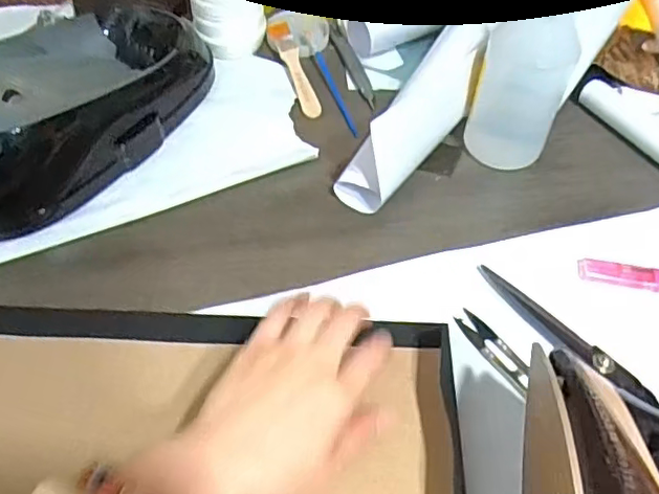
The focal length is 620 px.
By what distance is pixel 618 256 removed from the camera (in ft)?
1.758

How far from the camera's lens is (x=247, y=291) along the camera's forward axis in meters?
0.505

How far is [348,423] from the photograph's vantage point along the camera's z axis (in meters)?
0.364

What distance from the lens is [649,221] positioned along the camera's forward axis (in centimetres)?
56.6

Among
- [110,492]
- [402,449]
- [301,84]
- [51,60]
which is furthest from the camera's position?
[301,84]

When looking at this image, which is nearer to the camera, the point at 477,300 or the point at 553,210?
the point at 477,300

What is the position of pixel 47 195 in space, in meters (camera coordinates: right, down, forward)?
(-0.250, -0.046, 0.555)

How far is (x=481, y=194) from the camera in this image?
59.2 cm

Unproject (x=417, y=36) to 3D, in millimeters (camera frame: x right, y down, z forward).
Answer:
(103, -246, 728)

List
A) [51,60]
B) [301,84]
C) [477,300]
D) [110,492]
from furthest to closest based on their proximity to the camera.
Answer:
1. [301,84]
2. [51,60]
3. [477,300]
4. [110,492]

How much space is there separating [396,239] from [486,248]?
0.078 m

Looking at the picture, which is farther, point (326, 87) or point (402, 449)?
point (326, 87)

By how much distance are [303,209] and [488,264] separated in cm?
17.0

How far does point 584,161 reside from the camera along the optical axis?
2.003 ft

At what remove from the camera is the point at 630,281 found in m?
0.518

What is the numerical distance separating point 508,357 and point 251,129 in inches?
12.88

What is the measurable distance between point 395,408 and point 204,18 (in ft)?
1.486

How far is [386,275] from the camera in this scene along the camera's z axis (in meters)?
0.511

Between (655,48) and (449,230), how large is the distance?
0.370 meters

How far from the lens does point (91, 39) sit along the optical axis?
0.646 metres

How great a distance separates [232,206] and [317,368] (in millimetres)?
239

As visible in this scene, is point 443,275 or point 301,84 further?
point 301,84

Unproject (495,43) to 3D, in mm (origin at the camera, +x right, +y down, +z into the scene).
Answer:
(141, -174, 534)
